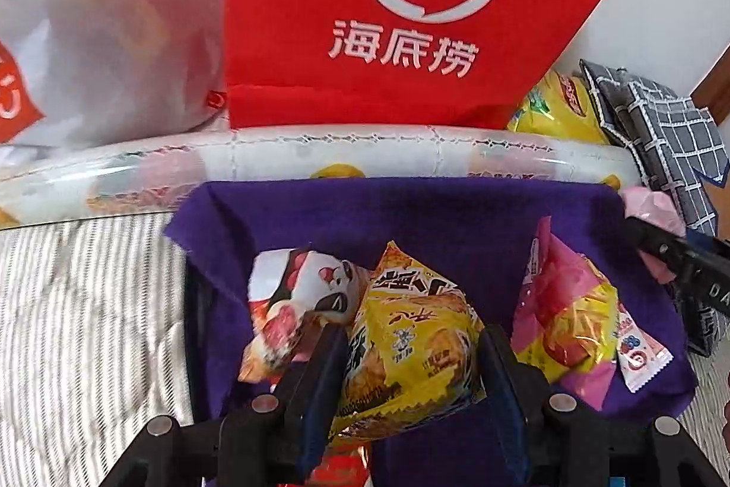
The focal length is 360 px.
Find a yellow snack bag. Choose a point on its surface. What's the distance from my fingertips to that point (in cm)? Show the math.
Where the fingertips would meet: at (412, 334), depth ≈ 13.1 cm
Yellow snack bag: at (410, 371), depth ≈ 9.4 cm
Forward = object depth - fingertip depth = 9.4 - 13.1 = -3.7 cm
Right of the fingertips ≈ 0.0 cm
Down from the fingertips ≈ 0.1 cm
Straight-line distance = √(forward² + right² + down²) = √((-3.7)² + 0.0² + 0.1²) = 3.7 cm
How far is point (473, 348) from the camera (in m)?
0.107
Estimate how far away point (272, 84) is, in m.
0.210
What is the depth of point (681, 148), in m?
0.366
